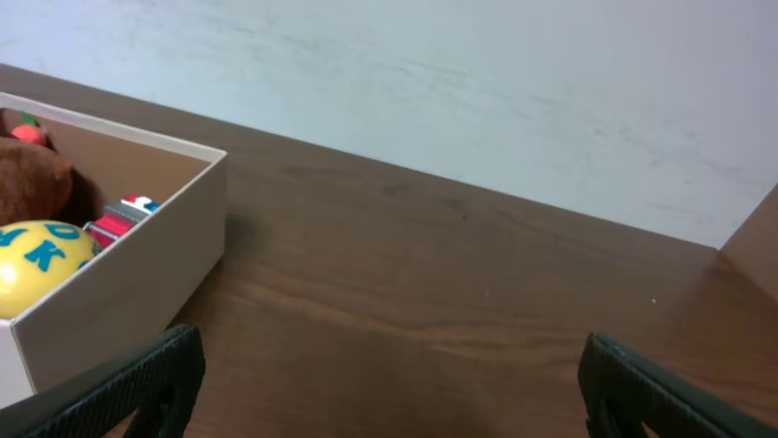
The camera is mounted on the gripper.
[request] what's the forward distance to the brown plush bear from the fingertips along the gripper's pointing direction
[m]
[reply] Roughly 0.181 m
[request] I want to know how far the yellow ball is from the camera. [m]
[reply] Roughly 0.192 m
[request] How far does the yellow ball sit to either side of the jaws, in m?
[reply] Left by 0.167 m
